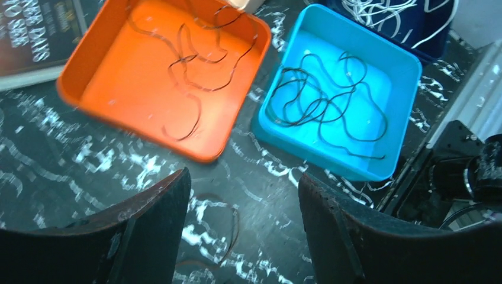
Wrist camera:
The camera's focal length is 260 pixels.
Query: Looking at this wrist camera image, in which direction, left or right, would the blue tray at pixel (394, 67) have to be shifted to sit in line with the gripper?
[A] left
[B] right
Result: A
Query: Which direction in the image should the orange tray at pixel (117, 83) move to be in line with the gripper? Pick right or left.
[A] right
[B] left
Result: A
